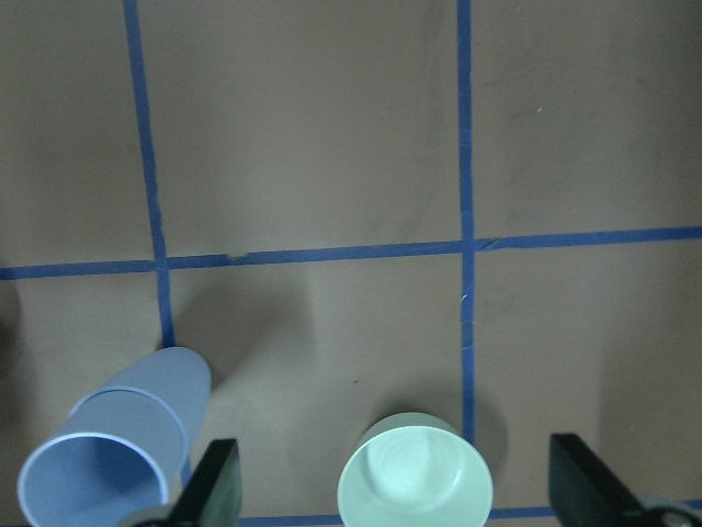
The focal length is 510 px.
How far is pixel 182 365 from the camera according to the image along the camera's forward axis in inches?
15.19

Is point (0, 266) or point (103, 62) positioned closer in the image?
point (103, 62)

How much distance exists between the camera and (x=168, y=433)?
0.309 metres

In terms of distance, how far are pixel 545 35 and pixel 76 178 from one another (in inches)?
14.59

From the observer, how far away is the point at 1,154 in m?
0.392

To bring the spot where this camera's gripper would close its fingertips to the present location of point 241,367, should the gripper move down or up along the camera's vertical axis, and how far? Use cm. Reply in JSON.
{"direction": "down", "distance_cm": 2.9}

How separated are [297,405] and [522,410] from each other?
0.189m

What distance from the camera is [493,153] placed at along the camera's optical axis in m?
0.384

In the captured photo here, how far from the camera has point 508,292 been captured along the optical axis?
0.405 m

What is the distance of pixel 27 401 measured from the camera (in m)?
0.433

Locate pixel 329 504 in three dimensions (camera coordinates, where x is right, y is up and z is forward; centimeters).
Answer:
(-2.5, -21.5, 44.6)

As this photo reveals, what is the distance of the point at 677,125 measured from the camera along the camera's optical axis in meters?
0.377

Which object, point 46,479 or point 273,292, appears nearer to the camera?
point 46,479

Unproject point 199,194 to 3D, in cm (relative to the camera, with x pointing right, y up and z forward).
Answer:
(-12.4, 5.1, 39.5)

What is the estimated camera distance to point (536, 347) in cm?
41.4

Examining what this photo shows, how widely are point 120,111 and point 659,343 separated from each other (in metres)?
0.463

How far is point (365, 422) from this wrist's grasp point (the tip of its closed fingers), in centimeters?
28.1

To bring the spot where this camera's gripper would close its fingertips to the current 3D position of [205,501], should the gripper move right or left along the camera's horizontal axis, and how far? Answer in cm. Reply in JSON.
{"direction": "left", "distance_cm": 4.5}

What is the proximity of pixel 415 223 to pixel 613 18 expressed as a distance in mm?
204

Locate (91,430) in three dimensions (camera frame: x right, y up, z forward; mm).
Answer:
(-144, -92, 274)

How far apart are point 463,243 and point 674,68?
0.198 metres

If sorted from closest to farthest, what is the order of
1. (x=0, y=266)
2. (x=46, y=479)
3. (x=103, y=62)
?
(x=46, y=479), (x=103, y=62), (x=0, y=266)

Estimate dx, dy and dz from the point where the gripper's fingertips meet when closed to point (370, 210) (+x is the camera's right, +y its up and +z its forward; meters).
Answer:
(-0.001, 0.099, 0.235)

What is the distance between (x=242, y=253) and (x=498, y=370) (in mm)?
230

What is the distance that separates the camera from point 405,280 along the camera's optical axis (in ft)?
1.328

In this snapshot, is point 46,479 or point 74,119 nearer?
point 46,479

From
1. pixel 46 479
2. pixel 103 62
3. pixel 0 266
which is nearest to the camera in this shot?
pixel 46 479
